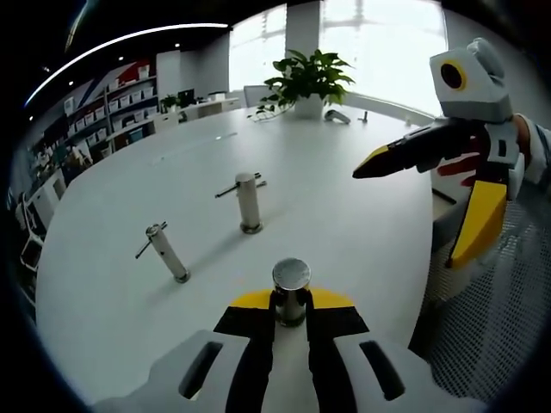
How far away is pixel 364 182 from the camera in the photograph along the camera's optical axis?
29.7cm

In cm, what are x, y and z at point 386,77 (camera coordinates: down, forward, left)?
(-164.0, 155.9, -122.6)

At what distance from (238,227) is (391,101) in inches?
94.88

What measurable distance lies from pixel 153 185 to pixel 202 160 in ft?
0.413

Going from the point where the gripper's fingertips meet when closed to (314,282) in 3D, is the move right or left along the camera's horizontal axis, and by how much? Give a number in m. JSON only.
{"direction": "right", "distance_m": 0.020}

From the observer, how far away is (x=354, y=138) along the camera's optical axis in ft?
1.754

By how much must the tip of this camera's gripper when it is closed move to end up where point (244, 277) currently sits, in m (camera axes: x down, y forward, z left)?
(0.003, 0.040, 0.043)

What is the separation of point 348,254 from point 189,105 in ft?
12.417

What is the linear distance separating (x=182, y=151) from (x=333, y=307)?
1.689 feet

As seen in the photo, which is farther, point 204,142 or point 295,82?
point 295,82

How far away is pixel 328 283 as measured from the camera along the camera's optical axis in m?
0.152

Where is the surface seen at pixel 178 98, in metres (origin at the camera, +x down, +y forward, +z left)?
(-1.953, 2.314, 1.903)

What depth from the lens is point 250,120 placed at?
72.5 cm

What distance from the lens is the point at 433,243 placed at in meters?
0.214

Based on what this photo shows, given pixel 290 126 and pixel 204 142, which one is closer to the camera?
pixel 204 142

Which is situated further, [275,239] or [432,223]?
[432,223]

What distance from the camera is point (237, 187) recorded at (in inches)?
6.46

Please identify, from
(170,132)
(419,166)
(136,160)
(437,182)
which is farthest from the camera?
(437,182)

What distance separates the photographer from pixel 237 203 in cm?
24.3

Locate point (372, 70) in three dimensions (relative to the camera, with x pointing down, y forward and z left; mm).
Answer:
(-1778, 1613, -1070)

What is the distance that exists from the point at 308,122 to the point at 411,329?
749mm

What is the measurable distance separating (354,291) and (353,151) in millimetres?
377

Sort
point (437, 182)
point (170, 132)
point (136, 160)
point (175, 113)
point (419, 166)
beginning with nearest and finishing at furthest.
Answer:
point (419, 166) → point (136, 160) → point (170, 132) → point (437, 182) → point (175, 113)

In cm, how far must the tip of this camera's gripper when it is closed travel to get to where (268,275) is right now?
4.7

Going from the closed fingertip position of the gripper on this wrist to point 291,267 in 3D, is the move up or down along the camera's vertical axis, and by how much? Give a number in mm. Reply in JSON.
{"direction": "up", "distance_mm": 28}

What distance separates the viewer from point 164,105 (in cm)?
219.9

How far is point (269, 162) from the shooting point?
0.350 meters
